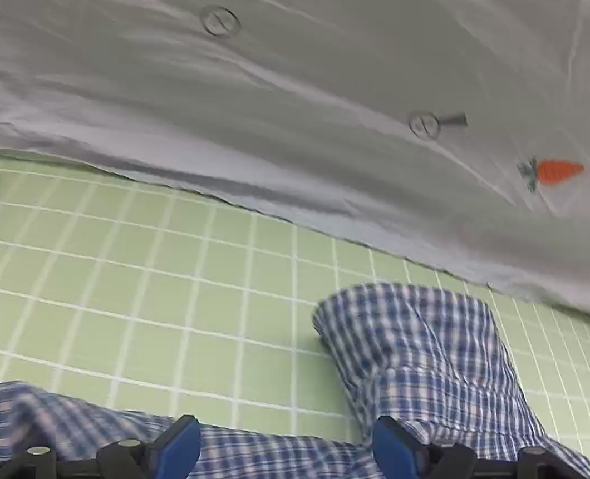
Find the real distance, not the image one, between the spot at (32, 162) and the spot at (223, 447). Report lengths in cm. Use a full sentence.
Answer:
The spot at (223, 447) lies at a distance from the spot at (32, 162) of about 32.8 cm.
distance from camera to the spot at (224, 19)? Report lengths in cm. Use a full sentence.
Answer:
The distance between the lens and the spot at (224, 19) is 29.3 cm.
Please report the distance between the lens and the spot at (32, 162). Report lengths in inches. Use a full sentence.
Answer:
Along the camera's viewing axis, the spot at (32, 162) is 13.8 in out.
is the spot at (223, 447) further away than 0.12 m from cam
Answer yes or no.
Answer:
Yes
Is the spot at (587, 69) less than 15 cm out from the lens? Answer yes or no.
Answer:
No
